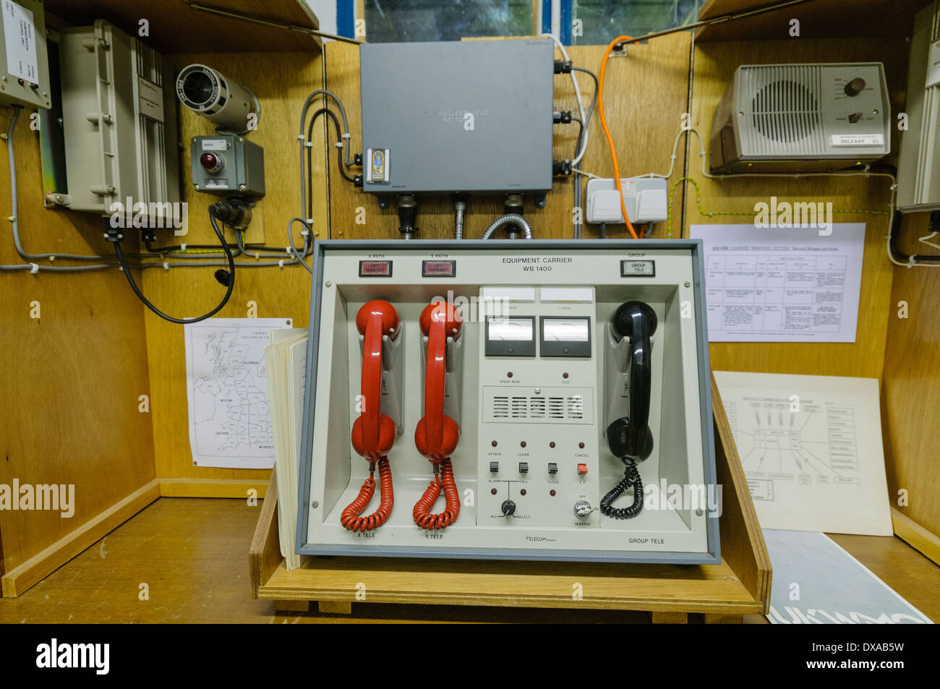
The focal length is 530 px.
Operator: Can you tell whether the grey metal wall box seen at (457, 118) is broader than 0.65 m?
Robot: No
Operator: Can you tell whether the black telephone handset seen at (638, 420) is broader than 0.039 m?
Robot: Yes
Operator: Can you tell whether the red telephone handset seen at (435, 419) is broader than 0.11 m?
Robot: No
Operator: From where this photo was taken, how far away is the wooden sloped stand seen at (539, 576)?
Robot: From the lens, the wooden sloped stand seen at (539, 576) is about 0.677 m away.
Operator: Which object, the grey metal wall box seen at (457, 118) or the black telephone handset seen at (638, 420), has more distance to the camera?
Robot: Between the black telephone handset seen at (638, 420) and the grey metal wall box seen at (457, 118), the one that lies farther from the camera is the grey metal wall box.
